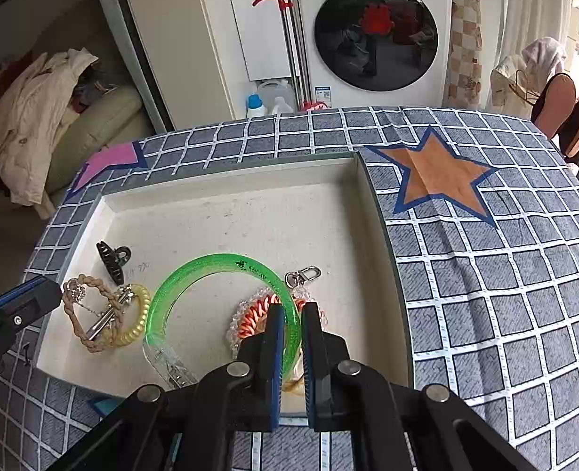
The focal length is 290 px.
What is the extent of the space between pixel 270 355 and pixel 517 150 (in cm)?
39.8

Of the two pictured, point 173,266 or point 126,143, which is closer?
point 173,266

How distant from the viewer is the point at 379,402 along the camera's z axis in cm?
6.3

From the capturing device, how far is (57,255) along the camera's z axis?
0.286 m

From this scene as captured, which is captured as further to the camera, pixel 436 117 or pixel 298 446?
pixel 436 117

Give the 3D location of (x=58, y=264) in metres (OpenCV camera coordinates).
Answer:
(-0.289, 0.035, 0.275)

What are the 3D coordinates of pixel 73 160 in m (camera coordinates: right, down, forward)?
(-0.695, -0.244, 0.718)

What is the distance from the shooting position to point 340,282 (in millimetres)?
211

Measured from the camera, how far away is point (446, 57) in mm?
906

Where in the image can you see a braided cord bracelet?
[86,309]

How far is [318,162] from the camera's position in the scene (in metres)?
0.262

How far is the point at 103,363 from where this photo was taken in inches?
7.40

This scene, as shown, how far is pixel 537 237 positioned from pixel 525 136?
20.3 cm

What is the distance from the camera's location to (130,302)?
22.0cm

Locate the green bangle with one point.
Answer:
(222, 269)

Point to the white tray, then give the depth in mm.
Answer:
(251,196), 281 mm

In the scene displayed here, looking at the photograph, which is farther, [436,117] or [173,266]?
[436,117]

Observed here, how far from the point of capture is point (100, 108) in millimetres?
777

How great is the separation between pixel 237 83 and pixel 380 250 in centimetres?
105.0

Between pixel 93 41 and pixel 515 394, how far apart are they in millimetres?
1507
